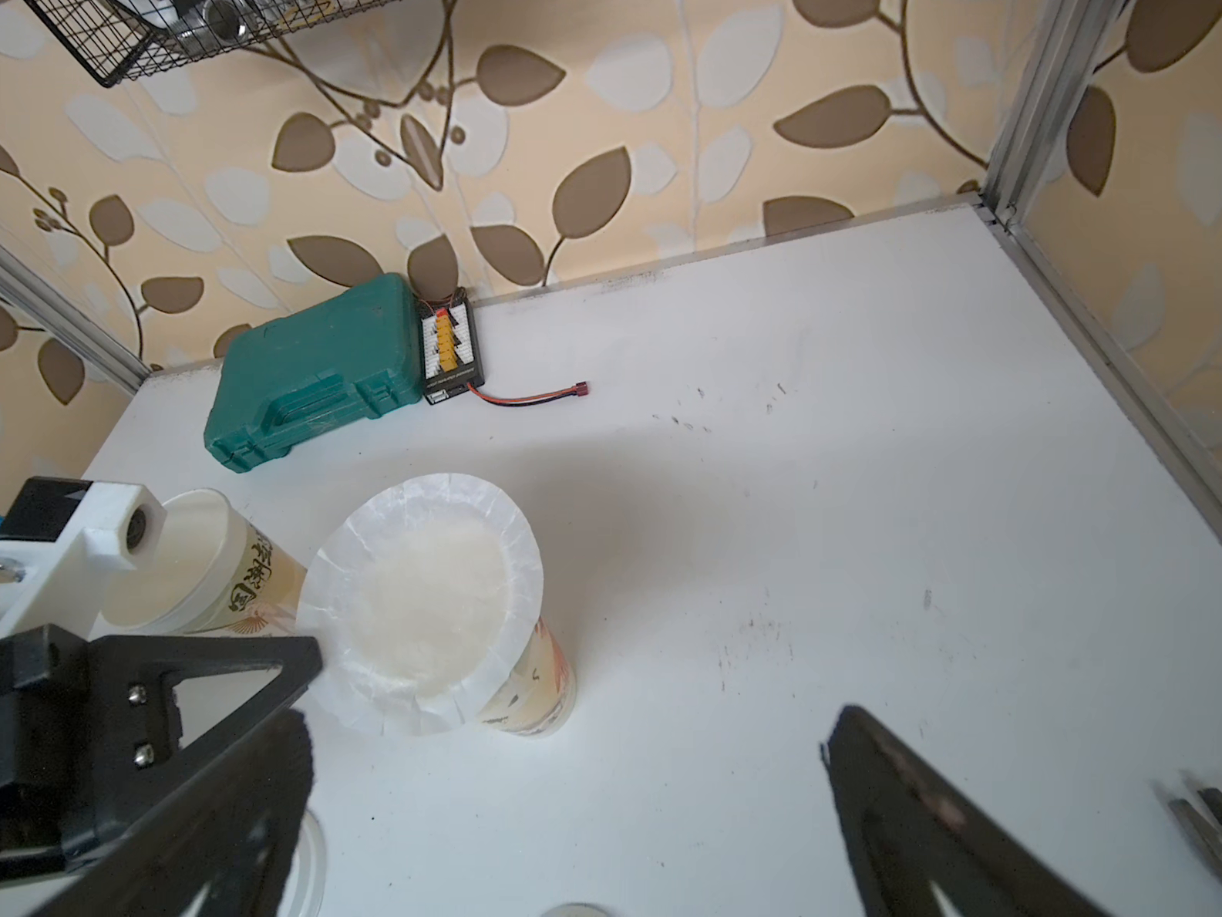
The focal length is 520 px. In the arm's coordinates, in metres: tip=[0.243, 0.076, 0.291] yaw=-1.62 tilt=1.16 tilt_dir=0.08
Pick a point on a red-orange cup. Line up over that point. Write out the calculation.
Red-orange cup: pixel (261, 572)
Where the gripper would land: (697, 846)
Error right in the picture ≈ -0.250 m
Error up in the picture ≈ 0.132 m
Picture right, in the arm's axes = (cos(yaw), sin(yaw)) = (cos(-1.62), sin(-1.62)) = (-0.049, -0.999)
Picture up, in the arm's axes = (-sin(yaw), cos(yaw)) = (0.999, -0.049)
Move = error right × picture right + error up × picture up = -0.250 × (-0.049, -0.999) + 0.132 × (0.999, -0.049) = (0.144, 0.243) m
New position = tip + move = (0.243, 0.076) + (0.144, 0.243) = (0.387, 0.319) m
Distance to move = √(0.144² + 0.243²) = 0.282 m
Lined up before the move (within 0.02 m)? 0.282 ≥ 0.02, so no
